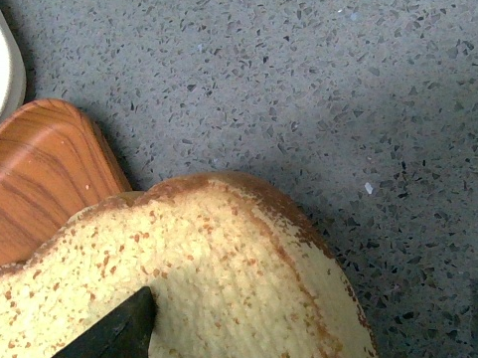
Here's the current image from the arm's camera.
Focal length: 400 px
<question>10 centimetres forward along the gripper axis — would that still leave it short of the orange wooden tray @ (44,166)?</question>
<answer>nope</answer>
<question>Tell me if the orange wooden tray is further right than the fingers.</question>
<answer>nope</answer>
